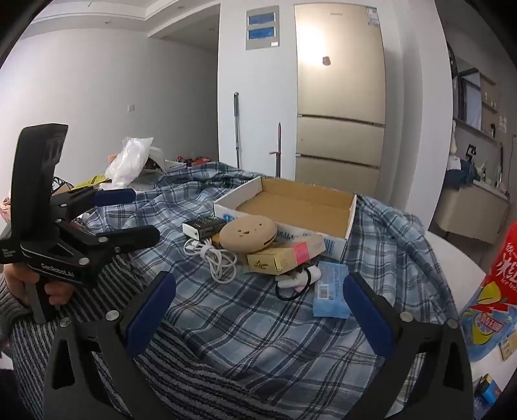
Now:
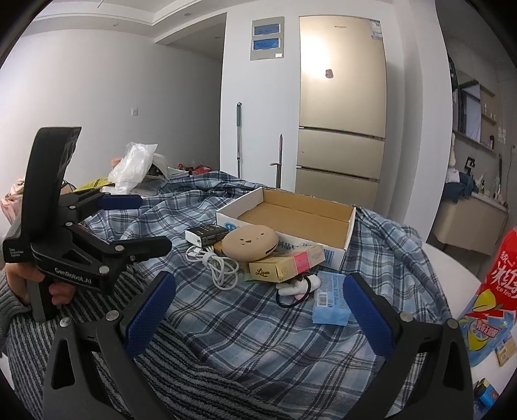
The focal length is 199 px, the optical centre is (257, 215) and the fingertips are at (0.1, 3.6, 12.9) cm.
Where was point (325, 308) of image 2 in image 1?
[326, 300]
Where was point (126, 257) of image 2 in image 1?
[111, 249]
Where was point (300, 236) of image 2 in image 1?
[300, 225]
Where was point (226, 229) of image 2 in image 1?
[224, 220]
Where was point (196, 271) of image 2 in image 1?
[194, 264]
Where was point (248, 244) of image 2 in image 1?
[246, 235]
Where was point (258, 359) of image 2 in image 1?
[257, 355]
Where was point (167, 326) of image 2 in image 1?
[165, 323]
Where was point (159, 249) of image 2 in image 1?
[146, 239]
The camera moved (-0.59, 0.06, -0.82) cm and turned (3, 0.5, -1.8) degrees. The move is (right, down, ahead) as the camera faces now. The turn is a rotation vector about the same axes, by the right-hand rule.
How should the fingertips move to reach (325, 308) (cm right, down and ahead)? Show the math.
Match in image 1: (326, 300)
Lens distortion: too large to triangulate
Depth ≈ 19.1 cm
Right of the camera ≈ 7.4 cm
Down from the camera ≈ 10.0 cm
From the fingertips = (right, down, depth) - fingertips = (7.4, 10.0, 19.1) - (0.1, 3.6, 12.9) = (7.3, 6.4, 6.2) cm
Between the fingers? no
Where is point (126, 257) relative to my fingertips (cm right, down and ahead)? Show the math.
Match in image 1: (111, 249)
Lens distortion: too large to triangulate
Depth ≈ 12.1 cm
Right of the camera ≈ -9.6 cm
Down from the camera ≈ 3.1 cm
From the fingertips = (right, down, depth) - fingertips = (-9.6, 3.1, 12.1) - (0.1, 3.6, 12.9) = (-9.7, -0.5, -0.8) cm
Between the fingers? no
